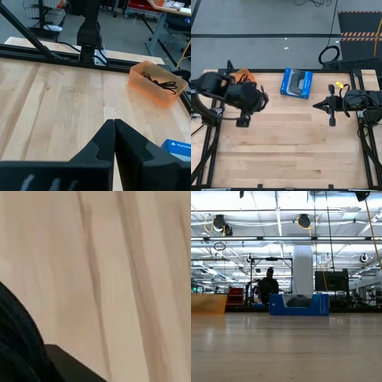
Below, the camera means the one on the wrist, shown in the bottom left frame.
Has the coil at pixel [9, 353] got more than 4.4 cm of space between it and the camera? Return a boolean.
true
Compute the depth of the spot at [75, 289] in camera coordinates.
~45.8 cm
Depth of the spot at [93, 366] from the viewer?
~44.4 cm
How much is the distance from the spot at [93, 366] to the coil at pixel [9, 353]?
~36.6 cm
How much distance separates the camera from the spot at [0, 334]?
~9.1 cm
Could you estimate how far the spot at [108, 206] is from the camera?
~48.5 cm
